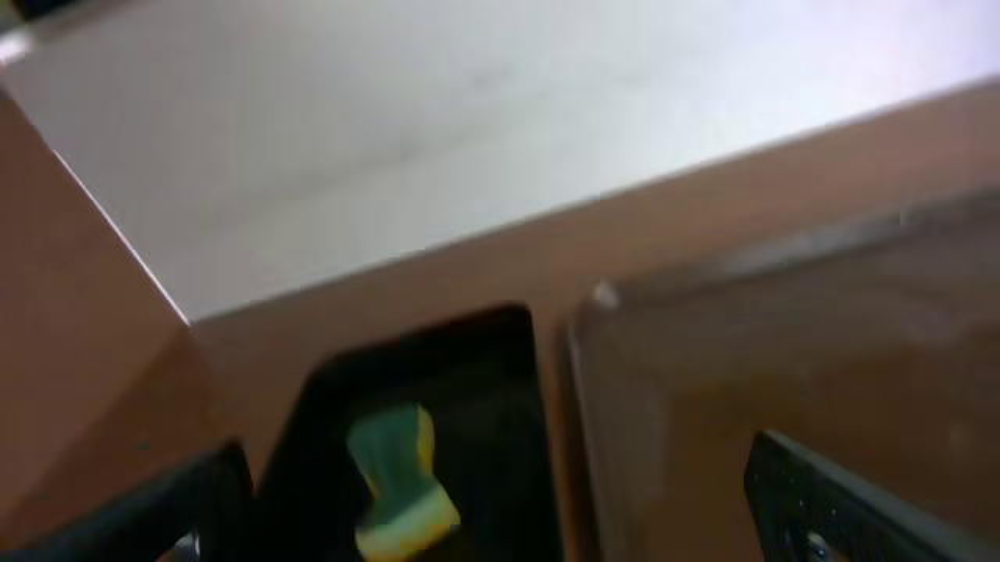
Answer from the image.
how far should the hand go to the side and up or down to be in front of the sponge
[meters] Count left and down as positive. 0.056, 0.200
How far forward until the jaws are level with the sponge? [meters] 0.146
